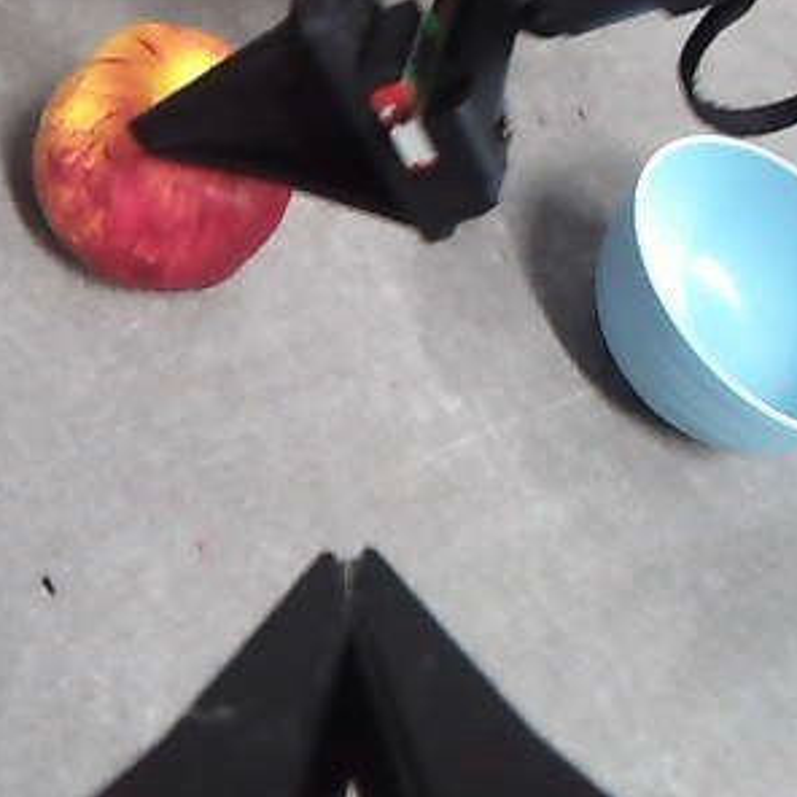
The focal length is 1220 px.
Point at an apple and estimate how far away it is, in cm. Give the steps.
Location: (154, 222)
Endpoints: (102, 47), (201, 285)
Size in pixels = sqrt((201 - 102)^2 + (285 - 47)^2) = 258 px
Actual size: about 7.3 cm
Distance = focal length * actual size / size in pixels = 1220 * 7.3 / 258 = 34.5 cm
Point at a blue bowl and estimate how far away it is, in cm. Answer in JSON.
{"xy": [752, 308], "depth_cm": 48.8}
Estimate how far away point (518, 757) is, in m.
0.08
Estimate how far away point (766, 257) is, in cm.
48.4
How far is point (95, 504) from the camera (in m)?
0.33
